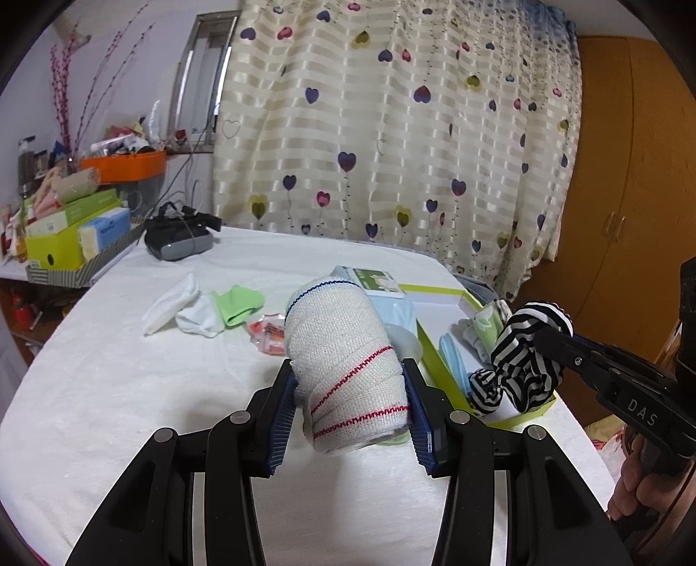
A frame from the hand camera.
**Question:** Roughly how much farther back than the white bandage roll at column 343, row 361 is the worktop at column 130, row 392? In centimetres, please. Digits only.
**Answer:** 10.1

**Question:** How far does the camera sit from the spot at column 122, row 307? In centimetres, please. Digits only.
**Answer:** 29.3

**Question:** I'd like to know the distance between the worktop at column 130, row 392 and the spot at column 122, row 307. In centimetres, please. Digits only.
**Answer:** 16.7

